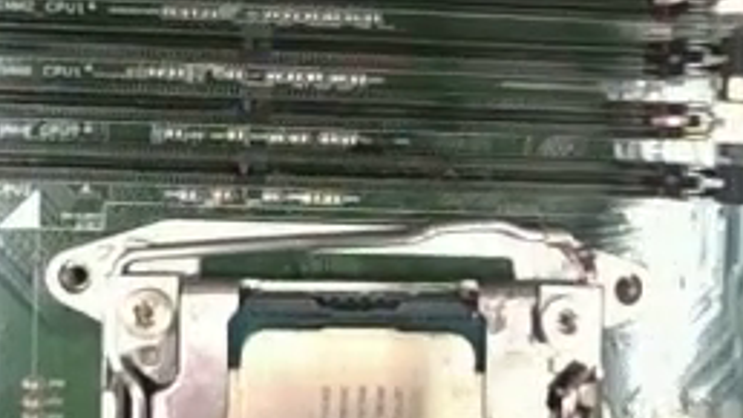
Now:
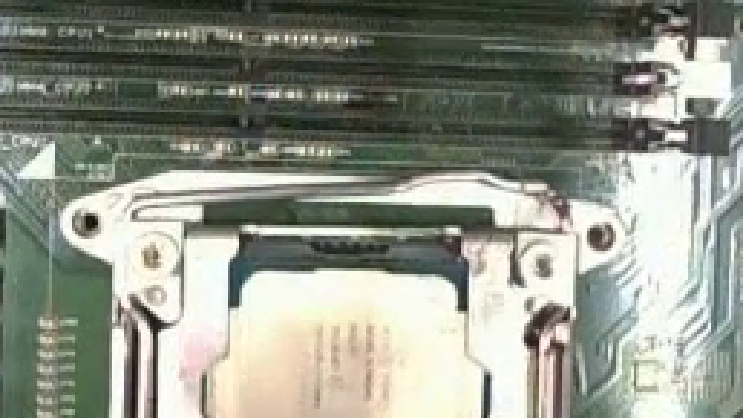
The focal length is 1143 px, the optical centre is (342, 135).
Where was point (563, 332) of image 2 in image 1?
[588, 394]
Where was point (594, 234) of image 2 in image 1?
[621, 287]
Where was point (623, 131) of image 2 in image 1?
[653, 176]
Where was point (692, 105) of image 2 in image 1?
[728, 150]
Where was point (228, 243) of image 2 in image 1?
[228, 299]
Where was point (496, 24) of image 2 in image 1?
[516, 61]
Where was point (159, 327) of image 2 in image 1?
[153, 389]
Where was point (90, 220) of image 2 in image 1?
[78, 274]
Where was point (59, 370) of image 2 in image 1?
out of view
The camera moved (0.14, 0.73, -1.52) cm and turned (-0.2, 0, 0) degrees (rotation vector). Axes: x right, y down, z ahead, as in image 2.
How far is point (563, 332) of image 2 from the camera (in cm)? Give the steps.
Match in image 1: (588, 394)
Lens distortion: small
Without the rotation = (588, 394) rotated by (0.2, 0, 0) degrees = (588, 390)
Disparity in y = 390 - 332 = 58 px
Pixels from centre = 390 - 135 = 255 px
Depth = (focal length * move down - pixels from centre * move ahead) / disparity = (1143 * 0.73 - 255 * (-1.52)) / 58 = (834.39 - (-387.6)) / 58 = 1221.99 / 58 = 21.1 cm
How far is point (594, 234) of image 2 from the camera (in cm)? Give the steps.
Match in image 1: (621, 287)
Lens distortion: small
Without the rotation = (621, 287) rotated by (0.2, 0, 0) degrees = (621, 283)
Disparity in y = 283 - 234 = 49 px
Pixels from centre = 283 - 135 = 148 px
Depth = (focal length * move down - pixels from centre * move ahead) / disparity = (1143 * 0.73 - 148 * (-1.52)) / 49 = (834.39 - (-224.96)) / 49 = 1059.35 / 49 = 21.6 cm
